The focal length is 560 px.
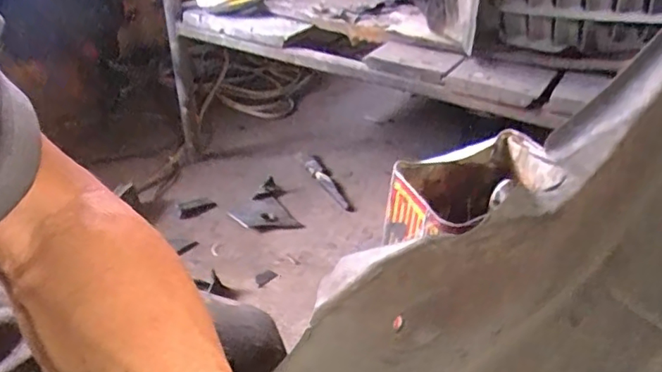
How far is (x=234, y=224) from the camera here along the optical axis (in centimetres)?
83.7

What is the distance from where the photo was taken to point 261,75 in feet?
4.257

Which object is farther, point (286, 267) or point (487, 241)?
point (286, 267)

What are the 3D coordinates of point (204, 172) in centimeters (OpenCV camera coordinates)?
(-21.6, -2.3, 96.0)

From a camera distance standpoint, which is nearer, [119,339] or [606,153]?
[119,339]

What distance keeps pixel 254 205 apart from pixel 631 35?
1.829 feet

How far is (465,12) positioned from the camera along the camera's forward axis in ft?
2.130

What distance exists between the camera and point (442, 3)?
27.51 inches

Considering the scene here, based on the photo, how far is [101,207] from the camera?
0.899 ft

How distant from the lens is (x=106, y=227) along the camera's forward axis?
0.265m

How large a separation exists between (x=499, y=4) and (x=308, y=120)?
550 millimetres

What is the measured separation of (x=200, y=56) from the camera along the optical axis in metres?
1.259

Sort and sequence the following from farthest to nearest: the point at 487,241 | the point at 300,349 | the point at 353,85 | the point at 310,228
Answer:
the point at 353,85, the point at 310,228, the point at 487,241, the point at 300,349

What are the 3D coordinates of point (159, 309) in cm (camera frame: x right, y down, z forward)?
(-7.9, 5.7, 25.9)

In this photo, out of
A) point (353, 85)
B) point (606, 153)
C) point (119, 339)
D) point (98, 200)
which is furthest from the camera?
point (353, 85)

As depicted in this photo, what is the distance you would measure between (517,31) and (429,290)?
37.9cm

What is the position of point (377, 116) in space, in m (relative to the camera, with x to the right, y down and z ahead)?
(0.094, -0.139, 1.129)

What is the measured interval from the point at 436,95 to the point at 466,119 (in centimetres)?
31.1

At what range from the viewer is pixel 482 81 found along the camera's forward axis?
64.9 centimetres

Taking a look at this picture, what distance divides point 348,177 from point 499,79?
37.5cm

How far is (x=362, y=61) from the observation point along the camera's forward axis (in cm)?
73.3

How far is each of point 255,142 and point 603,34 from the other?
2.191 feet

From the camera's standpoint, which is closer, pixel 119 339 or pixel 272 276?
pixel 119 339
